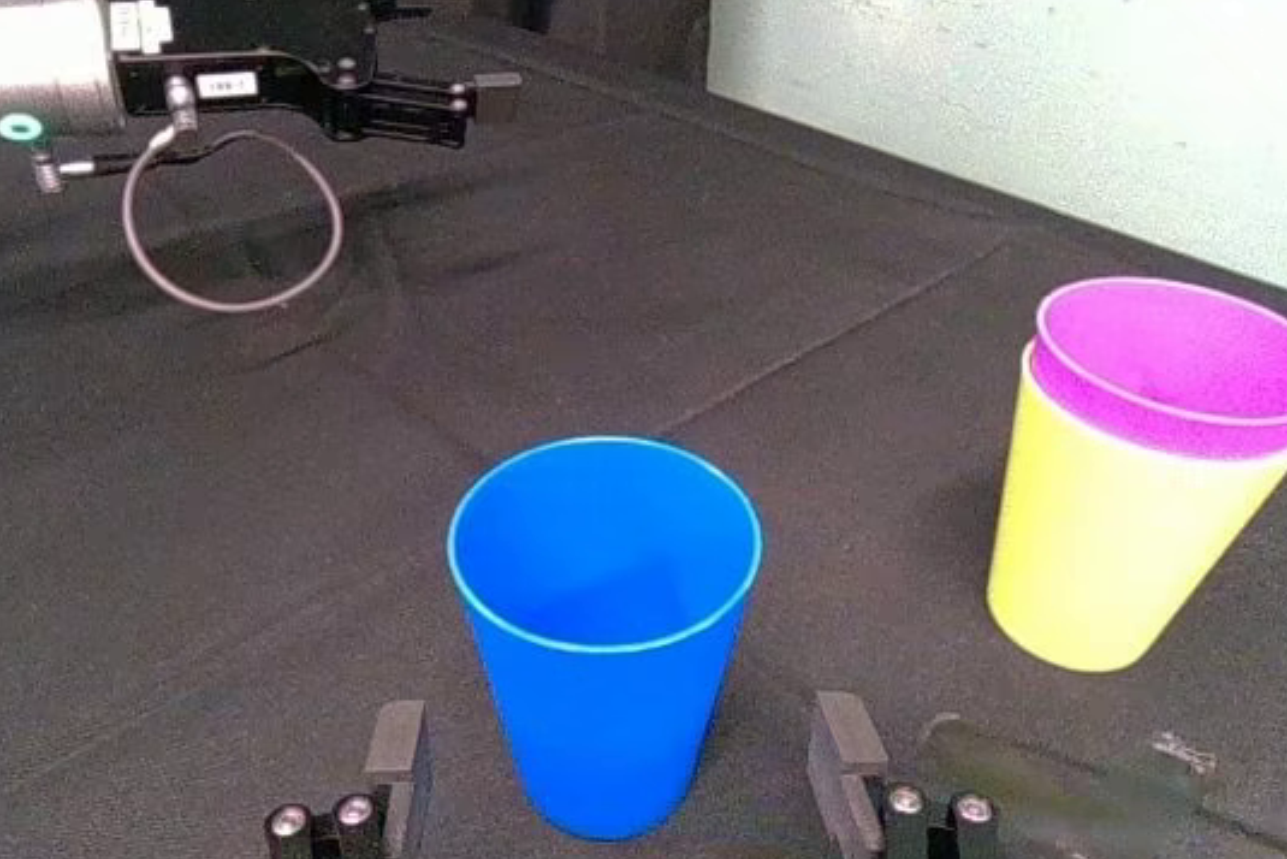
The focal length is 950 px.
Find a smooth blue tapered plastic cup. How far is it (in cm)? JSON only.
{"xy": [607, 554], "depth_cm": 23.5}
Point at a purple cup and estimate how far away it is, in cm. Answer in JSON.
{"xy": [1167, 364], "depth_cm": 25.0}
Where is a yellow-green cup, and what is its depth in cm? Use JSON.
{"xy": [1114, 525], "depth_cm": 22.5}
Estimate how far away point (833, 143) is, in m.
0.576
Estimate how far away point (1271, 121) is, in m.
0.616
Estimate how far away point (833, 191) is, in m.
0.521
